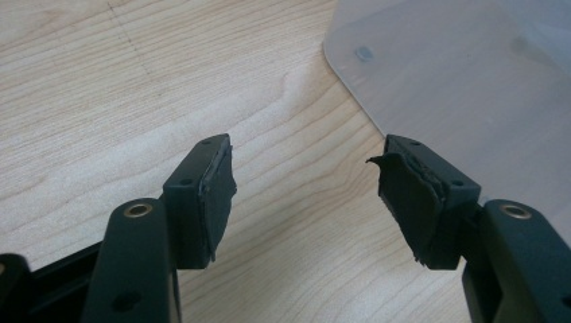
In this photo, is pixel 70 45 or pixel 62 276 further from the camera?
pixel 70 45

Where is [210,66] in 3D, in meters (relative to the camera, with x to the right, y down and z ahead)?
(-0.044, -0.056, 0.173)

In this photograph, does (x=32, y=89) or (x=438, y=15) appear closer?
(x=438, y=15)

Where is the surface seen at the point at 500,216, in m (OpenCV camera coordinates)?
(0.050, 0.013, 0.068)

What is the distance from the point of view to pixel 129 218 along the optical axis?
0.069 m

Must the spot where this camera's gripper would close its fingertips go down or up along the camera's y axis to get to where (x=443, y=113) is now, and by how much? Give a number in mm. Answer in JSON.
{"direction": "up", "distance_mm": 29}

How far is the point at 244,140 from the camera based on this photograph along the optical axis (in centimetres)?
15.9

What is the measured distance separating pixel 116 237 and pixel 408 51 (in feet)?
0.440

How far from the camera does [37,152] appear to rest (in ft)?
0.458

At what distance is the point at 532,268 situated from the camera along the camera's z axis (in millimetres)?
54

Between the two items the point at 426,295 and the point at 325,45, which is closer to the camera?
the point at 426,295

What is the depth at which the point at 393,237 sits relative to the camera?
153 millimetres

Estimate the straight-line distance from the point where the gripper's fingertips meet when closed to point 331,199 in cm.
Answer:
4.6

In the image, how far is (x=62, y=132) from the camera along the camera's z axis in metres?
0.145

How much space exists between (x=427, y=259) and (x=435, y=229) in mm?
10

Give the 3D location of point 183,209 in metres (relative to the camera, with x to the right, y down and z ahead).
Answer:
(-0.027, 0.012, 0.077)

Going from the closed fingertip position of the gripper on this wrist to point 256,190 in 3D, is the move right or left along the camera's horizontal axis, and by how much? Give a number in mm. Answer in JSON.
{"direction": "left", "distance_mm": 24}

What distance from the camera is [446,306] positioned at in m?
0.145

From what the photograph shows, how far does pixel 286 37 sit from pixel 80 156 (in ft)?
0.448

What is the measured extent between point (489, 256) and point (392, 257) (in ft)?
0.294

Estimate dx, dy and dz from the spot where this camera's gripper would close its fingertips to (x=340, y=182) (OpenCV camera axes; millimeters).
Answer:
(20, 4, 46)

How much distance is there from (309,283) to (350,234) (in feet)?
0.106

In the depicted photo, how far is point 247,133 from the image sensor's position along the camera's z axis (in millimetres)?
161

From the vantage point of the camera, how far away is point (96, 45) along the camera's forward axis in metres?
0.165

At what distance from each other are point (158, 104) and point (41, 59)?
67 millimetres

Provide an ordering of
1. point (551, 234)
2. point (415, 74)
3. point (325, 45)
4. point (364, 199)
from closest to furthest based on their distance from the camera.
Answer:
point (551, 234) → point (415, 74) → point (364, 199) → point (325, 45)

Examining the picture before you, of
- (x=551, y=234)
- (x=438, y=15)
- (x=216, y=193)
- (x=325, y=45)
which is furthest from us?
(x=325, y=45)
